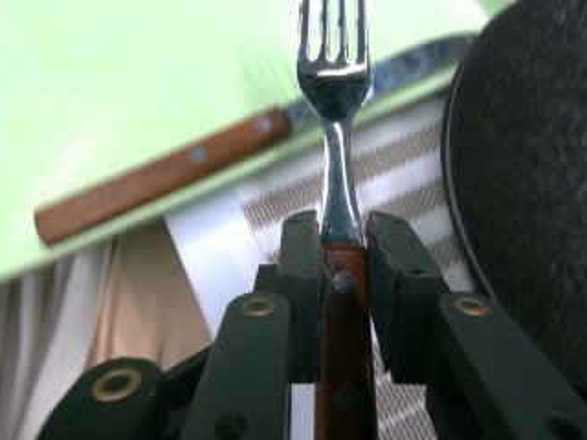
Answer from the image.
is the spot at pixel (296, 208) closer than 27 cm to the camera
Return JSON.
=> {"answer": true}
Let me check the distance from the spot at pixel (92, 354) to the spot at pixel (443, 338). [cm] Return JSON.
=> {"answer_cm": 21.4}
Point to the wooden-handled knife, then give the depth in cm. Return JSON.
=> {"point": [164, 173], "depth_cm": 14.7}
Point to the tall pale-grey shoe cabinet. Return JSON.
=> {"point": null}
